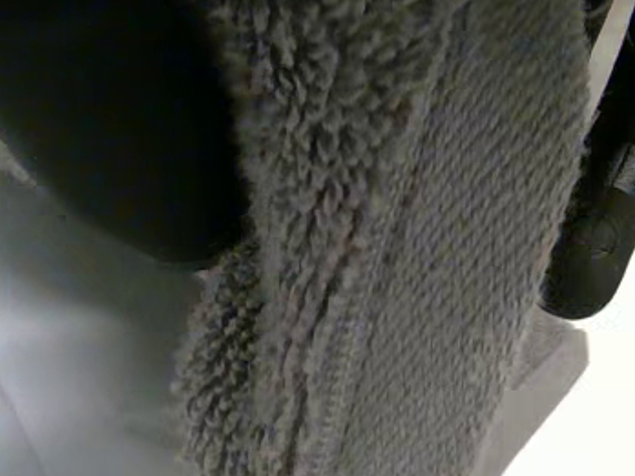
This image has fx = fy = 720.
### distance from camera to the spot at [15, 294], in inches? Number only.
7

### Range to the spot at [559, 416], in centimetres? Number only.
30

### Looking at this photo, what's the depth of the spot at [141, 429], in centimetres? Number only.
18

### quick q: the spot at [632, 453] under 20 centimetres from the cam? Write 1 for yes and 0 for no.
0

